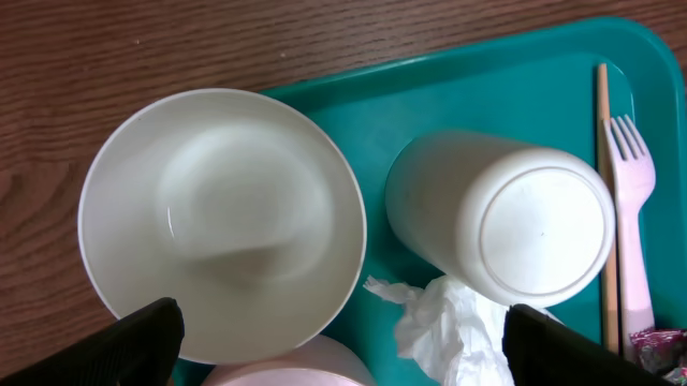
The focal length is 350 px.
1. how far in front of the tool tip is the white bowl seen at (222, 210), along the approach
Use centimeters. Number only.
9.5
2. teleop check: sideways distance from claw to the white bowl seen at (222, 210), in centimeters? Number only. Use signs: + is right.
-6.6
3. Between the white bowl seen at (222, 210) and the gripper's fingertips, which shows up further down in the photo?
the gripper's fingertips
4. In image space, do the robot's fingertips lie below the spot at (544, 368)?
no
